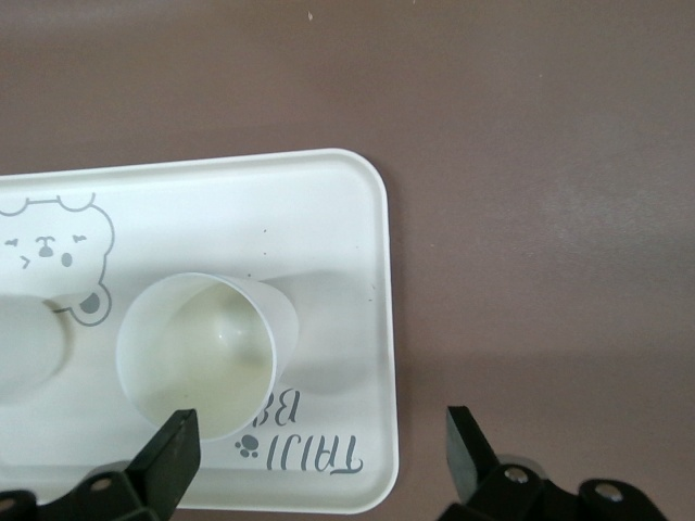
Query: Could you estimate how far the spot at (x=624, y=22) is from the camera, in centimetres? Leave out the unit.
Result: 24.1
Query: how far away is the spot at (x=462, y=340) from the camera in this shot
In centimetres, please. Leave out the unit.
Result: 25.6
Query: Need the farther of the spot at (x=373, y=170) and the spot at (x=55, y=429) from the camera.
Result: spot at (x=55, y=429)
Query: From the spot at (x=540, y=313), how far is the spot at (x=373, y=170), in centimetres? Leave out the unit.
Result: 13.1
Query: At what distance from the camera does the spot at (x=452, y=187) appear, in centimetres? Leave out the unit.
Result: 25.5
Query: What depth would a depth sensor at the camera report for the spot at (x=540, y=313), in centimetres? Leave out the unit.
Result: 25.0
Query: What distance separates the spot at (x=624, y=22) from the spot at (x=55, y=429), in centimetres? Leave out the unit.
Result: 44.9
